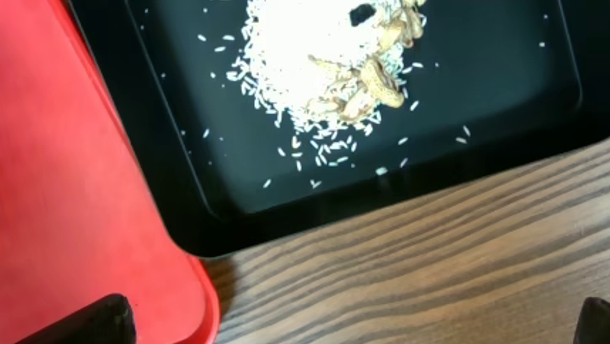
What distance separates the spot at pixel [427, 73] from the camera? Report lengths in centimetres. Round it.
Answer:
27 cm.
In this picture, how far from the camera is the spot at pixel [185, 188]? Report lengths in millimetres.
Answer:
302 mm.
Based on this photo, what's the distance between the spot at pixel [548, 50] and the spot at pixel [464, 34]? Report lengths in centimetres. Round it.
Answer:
5 cm.
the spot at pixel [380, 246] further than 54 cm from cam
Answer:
No.
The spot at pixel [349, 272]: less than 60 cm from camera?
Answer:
Yes.
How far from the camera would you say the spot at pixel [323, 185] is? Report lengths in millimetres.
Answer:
297 mm.
